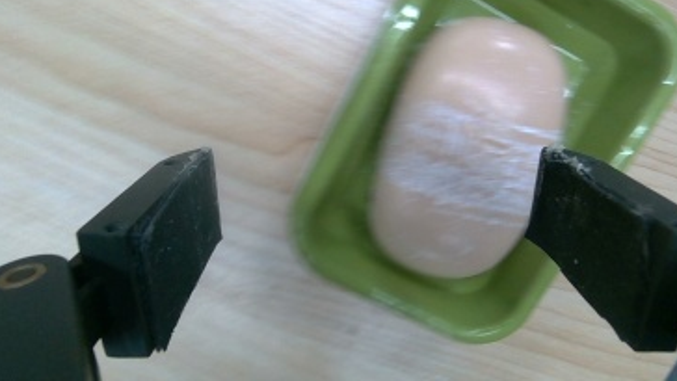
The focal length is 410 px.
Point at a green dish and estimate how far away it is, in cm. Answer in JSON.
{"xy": [653, 34], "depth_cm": 12.9}
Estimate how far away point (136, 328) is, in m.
0.07
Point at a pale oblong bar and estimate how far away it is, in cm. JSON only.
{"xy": [471, 138], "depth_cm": 11.9}
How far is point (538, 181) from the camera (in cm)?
9.7
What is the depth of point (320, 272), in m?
0.13
